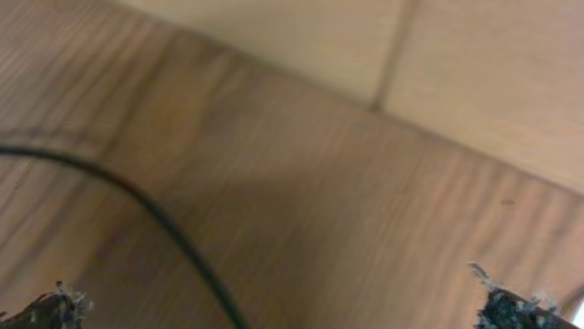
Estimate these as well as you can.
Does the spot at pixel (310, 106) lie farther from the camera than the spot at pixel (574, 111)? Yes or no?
yes
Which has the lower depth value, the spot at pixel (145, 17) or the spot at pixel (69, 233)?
spot at pixel (69, 233)
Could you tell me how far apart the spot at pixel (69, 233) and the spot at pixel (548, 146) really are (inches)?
8.8
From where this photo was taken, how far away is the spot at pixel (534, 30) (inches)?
5.9
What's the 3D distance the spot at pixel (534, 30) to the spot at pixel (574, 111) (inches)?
1.7
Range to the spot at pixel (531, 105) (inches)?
6.9
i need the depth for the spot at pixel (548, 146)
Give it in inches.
7.4
